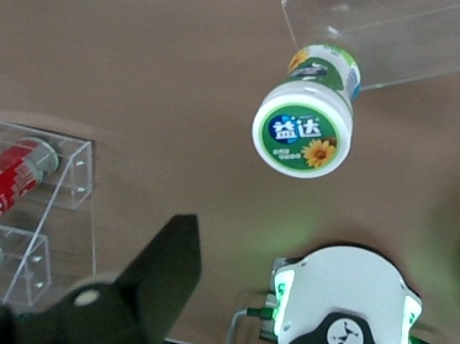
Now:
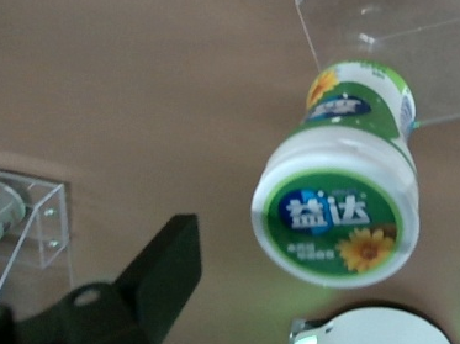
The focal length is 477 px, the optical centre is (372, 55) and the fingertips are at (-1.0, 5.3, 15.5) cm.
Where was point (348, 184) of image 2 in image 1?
[309, 113]
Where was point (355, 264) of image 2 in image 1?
[313, 162]
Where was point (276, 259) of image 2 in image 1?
[267, 159]
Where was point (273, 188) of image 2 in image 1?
[265, 114]
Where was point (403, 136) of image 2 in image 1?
[348, 92]
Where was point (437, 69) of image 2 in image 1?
[375, 51]
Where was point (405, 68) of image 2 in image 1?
[354, 50]
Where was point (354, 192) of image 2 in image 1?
[312, 117]
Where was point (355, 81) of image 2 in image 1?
[319, 57]
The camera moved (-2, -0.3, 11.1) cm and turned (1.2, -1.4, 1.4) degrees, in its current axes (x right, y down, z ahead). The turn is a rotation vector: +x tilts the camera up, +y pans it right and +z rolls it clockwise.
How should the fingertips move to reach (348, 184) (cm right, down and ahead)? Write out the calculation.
Match in image 1: (309, 113)
Lens distortion: small
With the camera's turn undone = (309, 113) rotated by (-1.2, 1.4, -1.4) degrees = (322, 124)
Shift in y = 124 − 184 = -60 px
Pixels from centre = 124 − 55 = 69 px
Depth = (focal length × move down − pixels from centre × move ahead) / shift = (477 × (-0.3) − 69 × 11.1) / (-60) = (-143.1 − 765.9) / (-60) = -909 / (-60) = 15.2 cm
Right of the camera = (x − centre x) × depth / focal length = (348 − 372) × 15.2 / 477 = -0.8 cm
Down from the camera = (y − centre y) × depth / focal length = (184 − 55) × 15.2 / 477 = 4.1 cm
From the fingertips = (right, down, depth) − fingertips = (-0.8, 4.1, 15.2) − (-1.0, 5.3, 15.5) = (0.2, -1.2, -0.3) cm
Would the fingertips close on that exact spot? maybe
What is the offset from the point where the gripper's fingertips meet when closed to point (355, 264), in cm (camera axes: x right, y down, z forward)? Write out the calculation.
Match in image 1: (313, 162)
Lens distortion: small
With the camera's turn undone = (313, 162) rotated by (-1.2, 1.4, -1.4) degrees = (327, 174)
Shift in y = 174 − 264 = -90 px
Pixels from centre = 174 − 55 = 119 px
Depth = (focal length × move down − pixels from centre × move ahead) / shift = (477 × (-0.3) − 119 × 11.1) / (-90) = (-143.1 − 1320.9) / (-90) = -1464 / (-90) = 16.3 cm
Right of the camera = (x − centre x) × depth / focal length = (355 − 372) × 16.3 / 477 = -0.6 cm
Down from the camera = (y − centre y) × depth / focal length = (264 − 55) × 16.3 / 477 = 7.1 cm
From the fingertips = (right, down, depth) − fingertips = (-0.6, 7.1, 16.3) − (-1.0, 5.3, 15.5) = (0.4, 1.8, 0.8) cm
Would the fingertips close on that exact spot? no
